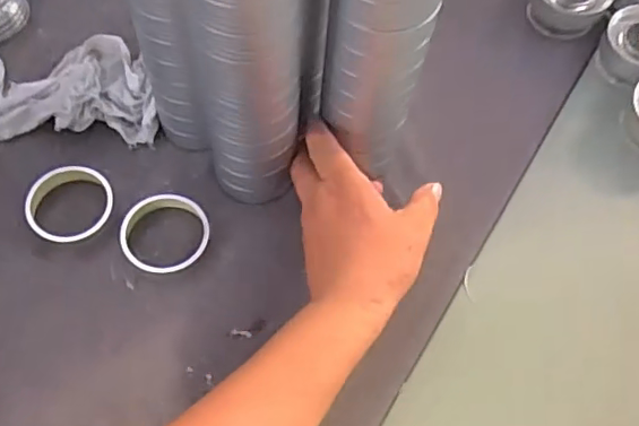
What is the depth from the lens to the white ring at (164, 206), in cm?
49.0
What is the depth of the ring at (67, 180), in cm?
49.8
